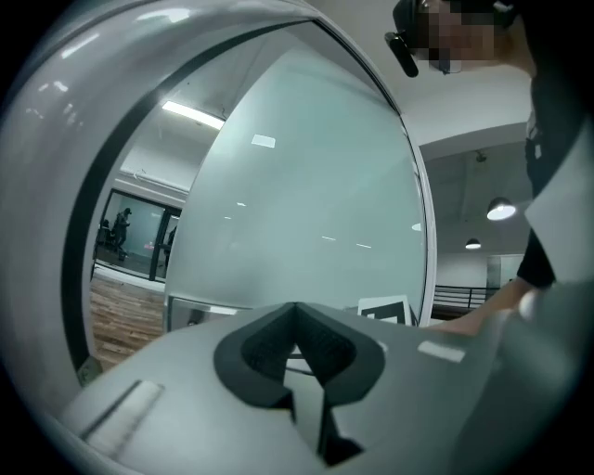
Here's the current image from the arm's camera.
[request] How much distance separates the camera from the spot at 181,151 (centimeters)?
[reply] Somewhere near 224.6 centimeters.
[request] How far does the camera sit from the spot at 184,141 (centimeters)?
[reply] Approximately 226.0 centimeters.
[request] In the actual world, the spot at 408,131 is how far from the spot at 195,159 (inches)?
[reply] Best guess: 142.4 inches.
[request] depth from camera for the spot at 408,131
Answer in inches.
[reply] I'd say 26.2 inches.
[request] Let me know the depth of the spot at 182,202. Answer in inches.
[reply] It's roughly 93.2 inches from the lens.
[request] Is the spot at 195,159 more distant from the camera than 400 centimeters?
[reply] No
